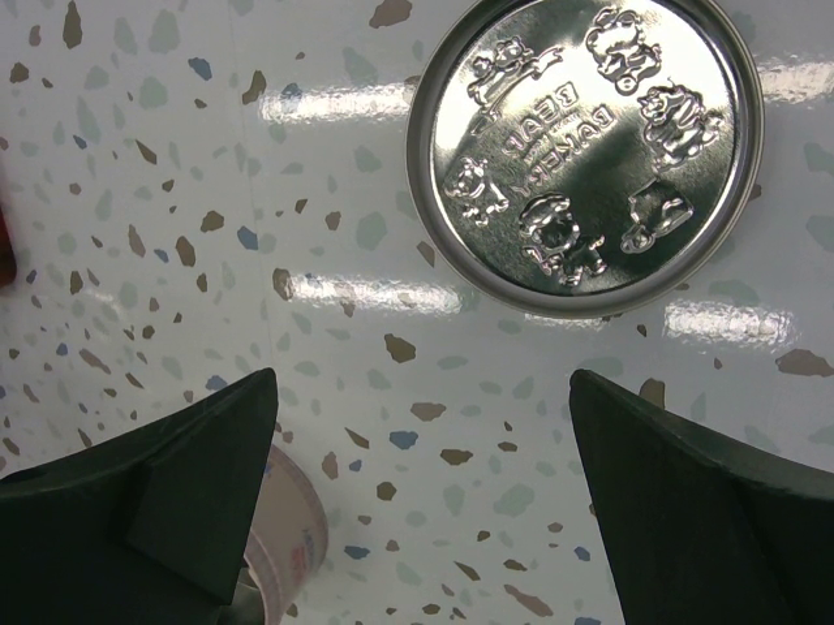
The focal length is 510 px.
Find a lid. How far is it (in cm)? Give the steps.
Position in the image: (583, 155)
Edge pixels: (407, 158), (759, 158)
Size in pixels = 759 − 407 = 352 px
True size ≈ 14.1 cm
Distance from the camera = focal length × true size / size in pixels = 510 × 14.1 / 352 = 20.4 cm
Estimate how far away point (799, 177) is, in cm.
19.2
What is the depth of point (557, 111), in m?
0.211
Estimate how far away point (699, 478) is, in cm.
7.9
